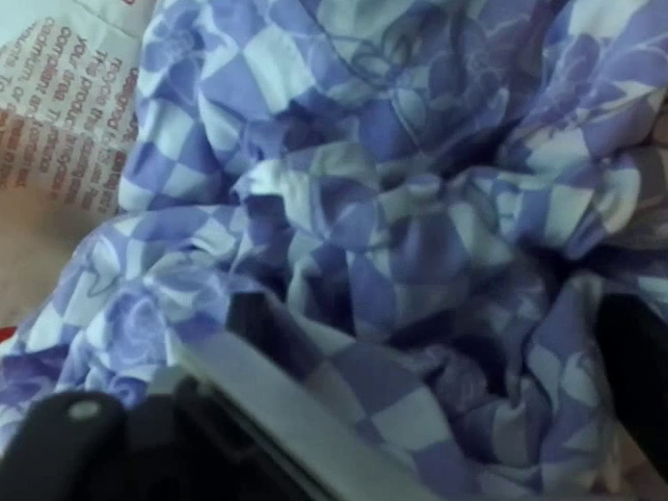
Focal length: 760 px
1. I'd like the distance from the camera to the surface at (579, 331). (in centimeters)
14.4 cm
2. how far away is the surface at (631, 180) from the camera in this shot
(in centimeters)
14.1 cm
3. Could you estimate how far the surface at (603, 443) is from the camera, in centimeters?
13.8 cm
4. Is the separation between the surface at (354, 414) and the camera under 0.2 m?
yep
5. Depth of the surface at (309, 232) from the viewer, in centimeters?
14.2 cm
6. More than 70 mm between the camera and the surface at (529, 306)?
yep
